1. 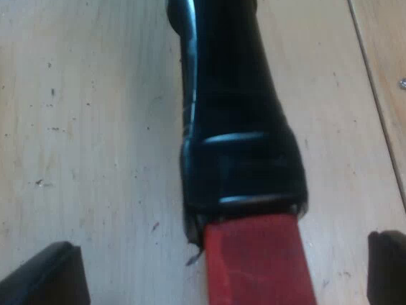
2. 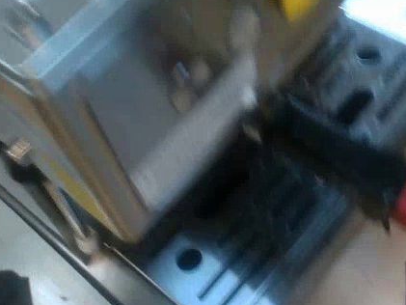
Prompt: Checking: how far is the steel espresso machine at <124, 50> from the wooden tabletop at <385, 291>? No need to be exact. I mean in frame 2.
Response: ~331 mm

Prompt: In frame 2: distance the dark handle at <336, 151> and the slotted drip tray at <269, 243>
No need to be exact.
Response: ~131 mm

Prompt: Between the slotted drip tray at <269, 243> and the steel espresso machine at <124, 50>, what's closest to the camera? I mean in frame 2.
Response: The steel espresso machine

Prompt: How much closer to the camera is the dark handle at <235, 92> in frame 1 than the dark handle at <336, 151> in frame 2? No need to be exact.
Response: 197 mm

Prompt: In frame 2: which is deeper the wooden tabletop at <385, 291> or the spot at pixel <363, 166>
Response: The wooden tabletop at <385, 291>

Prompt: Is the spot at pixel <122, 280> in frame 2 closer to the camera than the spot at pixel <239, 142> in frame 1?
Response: No

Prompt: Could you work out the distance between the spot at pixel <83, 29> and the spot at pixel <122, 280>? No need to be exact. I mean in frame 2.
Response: ~283 mm

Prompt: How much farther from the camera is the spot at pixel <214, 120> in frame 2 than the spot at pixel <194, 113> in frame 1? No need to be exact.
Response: 135 mm

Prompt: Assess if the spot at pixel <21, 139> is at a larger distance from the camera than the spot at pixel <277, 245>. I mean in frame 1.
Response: Yes

